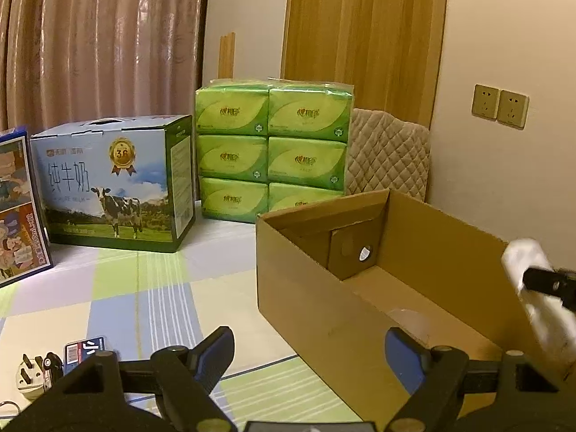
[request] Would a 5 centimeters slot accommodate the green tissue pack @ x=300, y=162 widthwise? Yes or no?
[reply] No
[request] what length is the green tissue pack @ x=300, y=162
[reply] 12.6 centimeters
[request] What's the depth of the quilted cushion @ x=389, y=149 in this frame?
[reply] 79.7 centimeters
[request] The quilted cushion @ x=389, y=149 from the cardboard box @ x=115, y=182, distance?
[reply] 63.5 centimeters
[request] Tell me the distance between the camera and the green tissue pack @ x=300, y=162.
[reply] 53.1 centimeters
